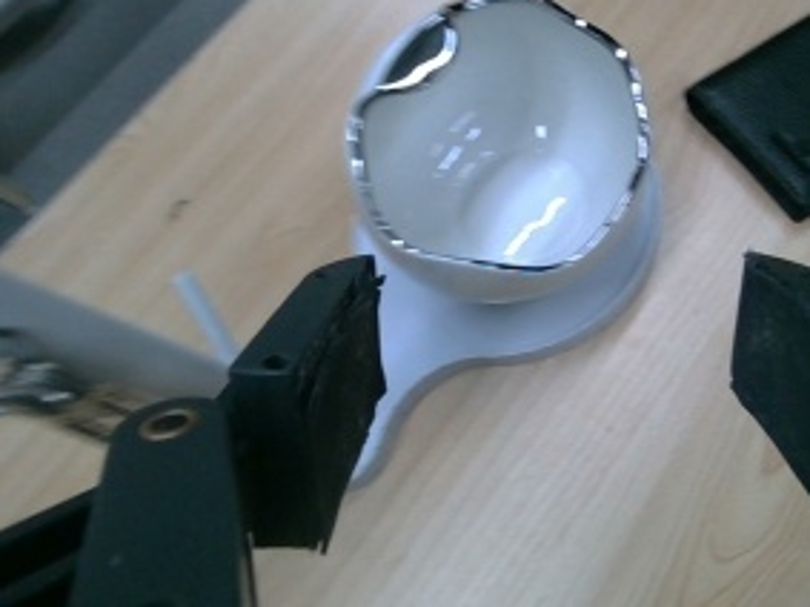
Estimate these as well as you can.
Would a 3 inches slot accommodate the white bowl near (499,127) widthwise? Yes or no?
no
